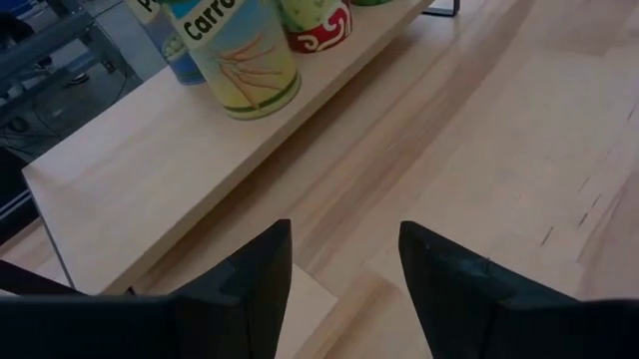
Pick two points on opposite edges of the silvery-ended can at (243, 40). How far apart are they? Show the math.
Physical size ≈ 6.0 cm
Edges: (199, 66), (278, 20)
Size in the image = √((278 − 199)² + (66 − 20)²) = 91 px
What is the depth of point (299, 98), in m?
0.24
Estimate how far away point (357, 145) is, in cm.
25.8
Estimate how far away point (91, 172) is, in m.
0.26
